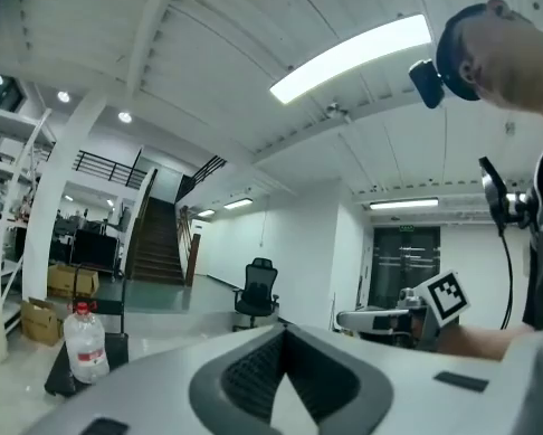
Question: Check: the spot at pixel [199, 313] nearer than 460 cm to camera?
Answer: yes

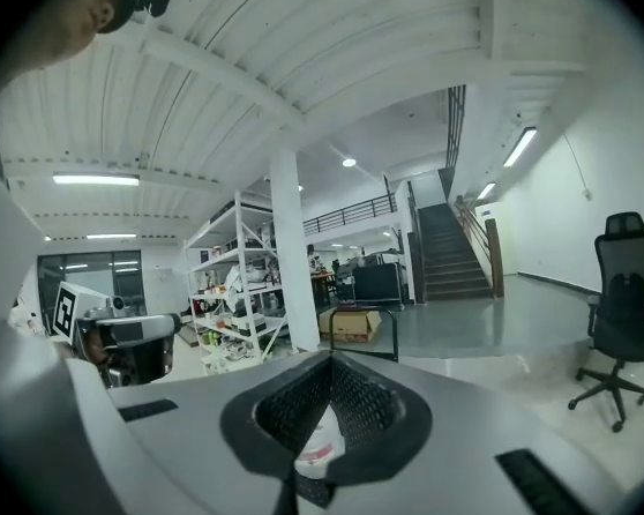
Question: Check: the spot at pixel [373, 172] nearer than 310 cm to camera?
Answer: no

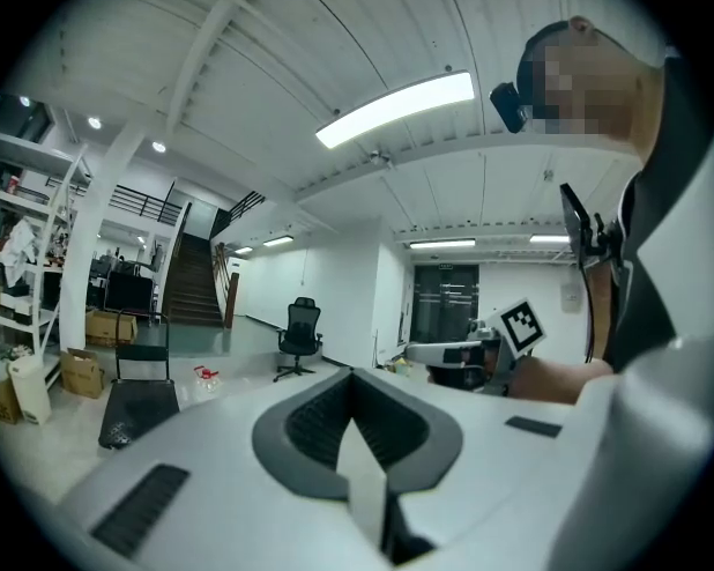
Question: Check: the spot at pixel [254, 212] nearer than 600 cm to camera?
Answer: yes

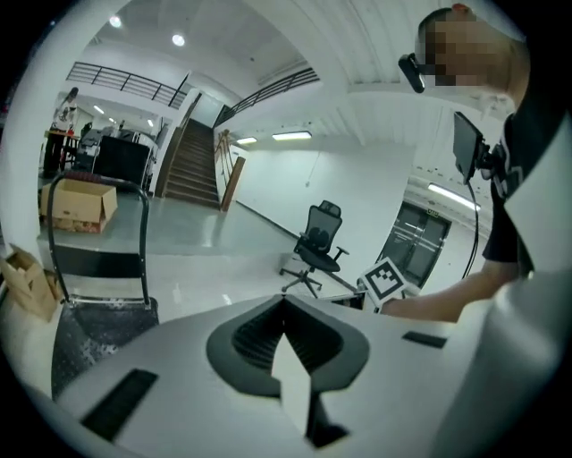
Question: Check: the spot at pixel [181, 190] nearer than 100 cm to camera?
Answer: no

